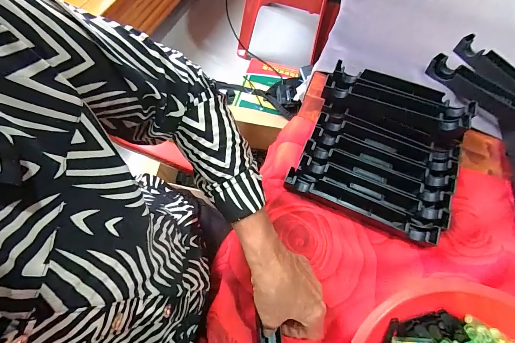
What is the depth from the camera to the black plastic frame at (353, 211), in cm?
37.6
